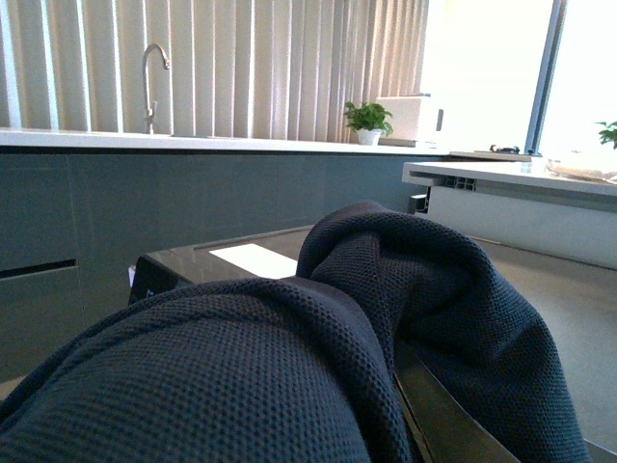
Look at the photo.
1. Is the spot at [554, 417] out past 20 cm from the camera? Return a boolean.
False
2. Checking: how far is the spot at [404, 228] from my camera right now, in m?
That's 0.092 m.
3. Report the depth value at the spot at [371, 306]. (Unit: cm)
About 8.0 cm from the camera.
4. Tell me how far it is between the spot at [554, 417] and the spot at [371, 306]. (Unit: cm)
It comes to 5.1 cm.
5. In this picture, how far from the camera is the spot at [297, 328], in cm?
Its depth is about 6.5 cm.
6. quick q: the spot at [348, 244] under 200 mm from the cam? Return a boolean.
True
